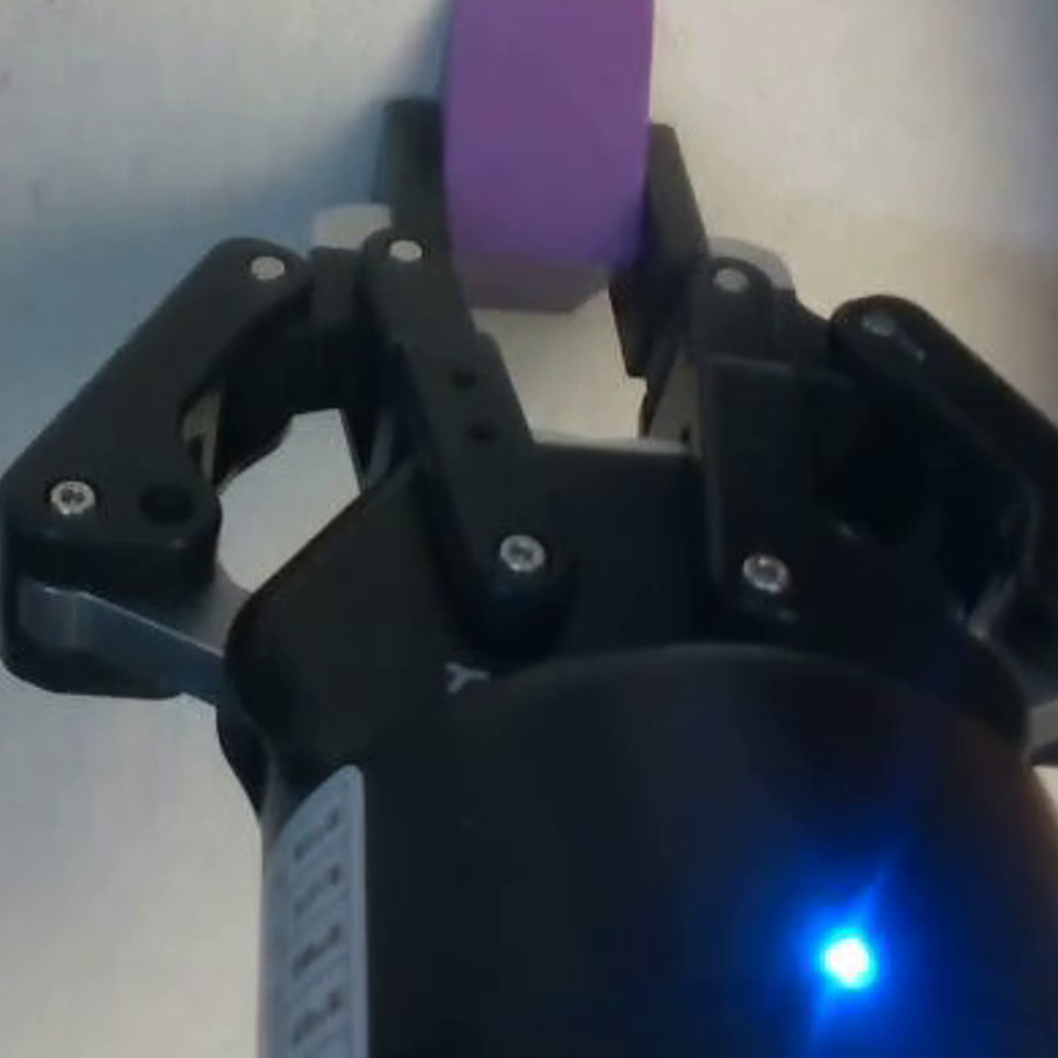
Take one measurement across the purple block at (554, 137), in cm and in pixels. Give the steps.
Real span ≈ 2.8 cm
Opposite edges: (445, 133), (648, 142)
Apparent span = sqrt((648 - 445)^2 + (142 - 133)^2) = 203 px
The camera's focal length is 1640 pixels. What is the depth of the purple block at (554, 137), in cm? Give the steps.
Distance from the camera = focal length * real span / apparent span = 1640 * 2.8 / 203 = 22.6 cm
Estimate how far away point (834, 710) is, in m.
0.12
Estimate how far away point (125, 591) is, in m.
0.15
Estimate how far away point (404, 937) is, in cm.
10.8
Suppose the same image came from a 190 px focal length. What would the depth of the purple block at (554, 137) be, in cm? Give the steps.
Distance from the camera = focal length * real span / apparent span = 190 * 2.8 / 203 = 2.6 cm
